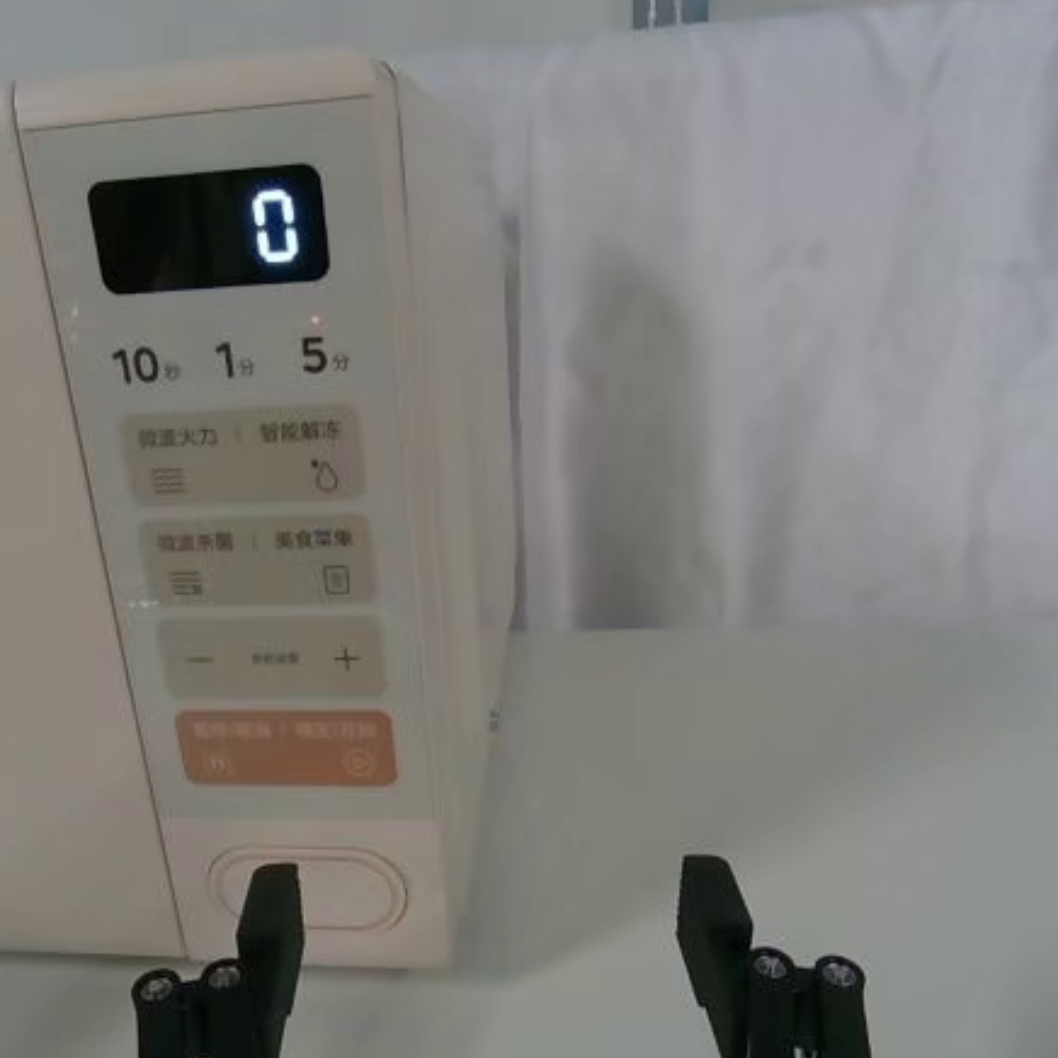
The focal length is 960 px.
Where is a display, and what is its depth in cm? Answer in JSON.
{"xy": [234, 226], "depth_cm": 20.6}
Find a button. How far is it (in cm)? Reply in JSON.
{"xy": [353, 891], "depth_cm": 26.8}
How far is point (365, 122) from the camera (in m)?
0.196
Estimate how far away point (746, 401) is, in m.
0.539
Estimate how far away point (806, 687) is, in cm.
44.5
